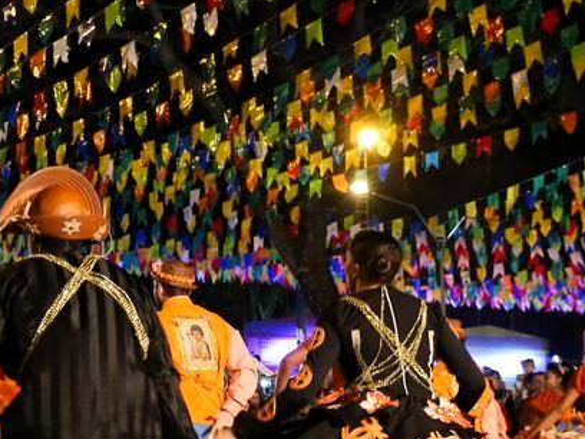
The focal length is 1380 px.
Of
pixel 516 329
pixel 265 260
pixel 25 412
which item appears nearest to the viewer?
pixel 25 412

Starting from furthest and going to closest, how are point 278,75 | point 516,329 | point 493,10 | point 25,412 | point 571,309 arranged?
point 516,329 > point 571,309 > point 278,75 > point 493,10 > point 25,412

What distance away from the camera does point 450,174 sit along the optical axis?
24.4 metres

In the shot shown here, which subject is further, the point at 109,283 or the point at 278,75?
the point at 278,75

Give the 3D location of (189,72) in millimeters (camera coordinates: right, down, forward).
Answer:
(-1523, -2178, 20507)

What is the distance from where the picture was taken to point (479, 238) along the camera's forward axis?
3261cm

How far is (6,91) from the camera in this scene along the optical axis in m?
21.6

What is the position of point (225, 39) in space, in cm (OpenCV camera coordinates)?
(-100, -268, 2071)

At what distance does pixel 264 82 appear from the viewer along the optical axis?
2121 cm

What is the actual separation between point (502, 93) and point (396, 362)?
16.8 m

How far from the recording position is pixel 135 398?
503 centimetres

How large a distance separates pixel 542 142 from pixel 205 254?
12722mm

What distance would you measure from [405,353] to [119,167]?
1911cm

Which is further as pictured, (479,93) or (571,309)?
(571,309)

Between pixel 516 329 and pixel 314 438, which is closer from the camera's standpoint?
pixel 314 438

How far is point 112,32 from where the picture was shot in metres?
21.2

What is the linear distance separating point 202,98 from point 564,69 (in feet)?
17.9

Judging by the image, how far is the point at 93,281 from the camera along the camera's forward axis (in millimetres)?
5048

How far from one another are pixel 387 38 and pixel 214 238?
11117 mm

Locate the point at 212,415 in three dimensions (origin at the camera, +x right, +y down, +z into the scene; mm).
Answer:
(-521, 1281, 9031)

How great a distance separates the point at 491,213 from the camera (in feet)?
89.0

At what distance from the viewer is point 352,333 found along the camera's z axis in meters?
5.79

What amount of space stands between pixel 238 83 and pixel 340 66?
1.60m
